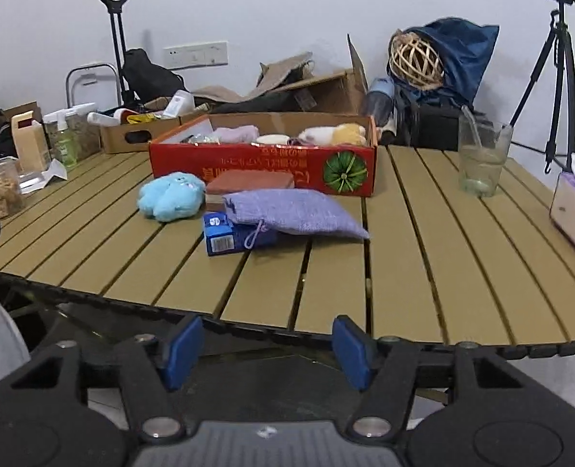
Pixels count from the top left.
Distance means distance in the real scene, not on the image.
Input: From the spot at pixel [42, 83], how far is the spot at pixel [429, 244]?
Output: 69.1 in
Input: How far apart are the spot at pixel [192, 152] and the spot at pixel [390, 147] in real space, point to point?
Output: 15.5 in
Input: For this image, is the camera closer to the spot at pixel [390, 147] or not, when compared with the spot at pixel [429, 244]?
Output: No
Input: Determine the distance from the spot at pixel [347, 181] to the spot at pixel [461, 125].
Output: 7.6 in
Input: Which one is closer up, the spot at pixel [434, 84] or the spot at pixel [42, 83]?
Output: The spot at pixel [434, 84]
